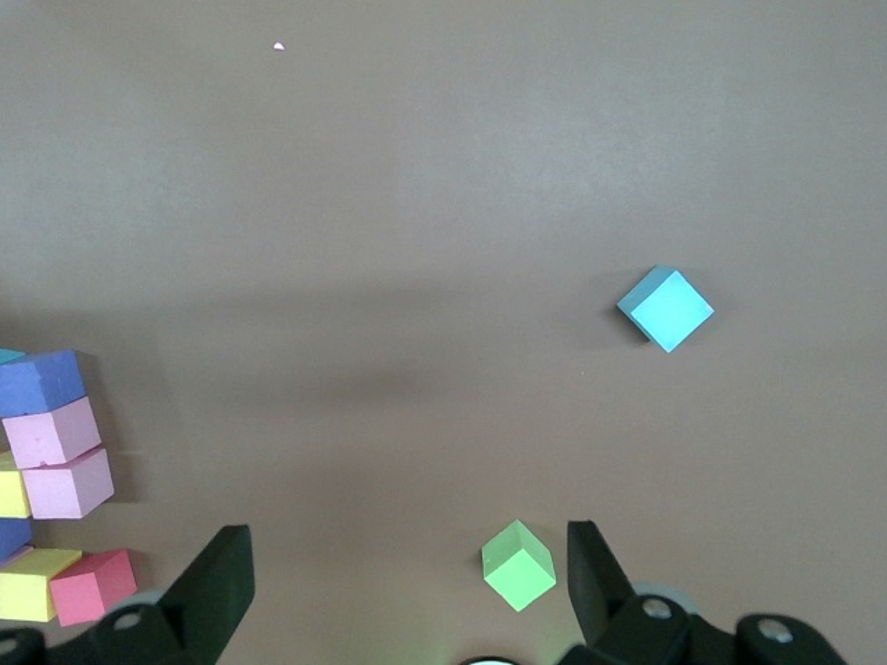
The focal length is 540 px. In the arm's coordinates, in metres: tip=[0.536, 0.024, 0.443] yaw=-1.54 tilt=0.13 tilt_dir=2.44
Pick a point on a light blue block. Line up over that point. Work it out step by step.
Light blue block: pixel (663, 305)
Spot straight below the gripper: (466, 305)
Error right in the image ≈ 0.196 m
Error up in the image ≈ 0.009 m
Image right, in the arm's axes = (cos(yaw), sin(yaw)) = (cos(-1.54), sin(-1.54)) = (0.031, -1.000)
Image up, in the arm's axes = (-sin(yaw), cos(yaw)) = (1.000, 0.031)
Move = error right × image right + error up × image up = 0.196 × (0.031, -1.000) + 0.009 × (1.000, 0.031) = (0.015, -0.196) m
New position = tip + move = (0.536, 0.024) + (0.015, -0.196) = (0.551, -0.172) m
Length of the move = √(0.015² + (-0.196)²) = 0.197 m
Lined up to begin with (within 0.02 m)? 0.197 ≥ 0.02, so no
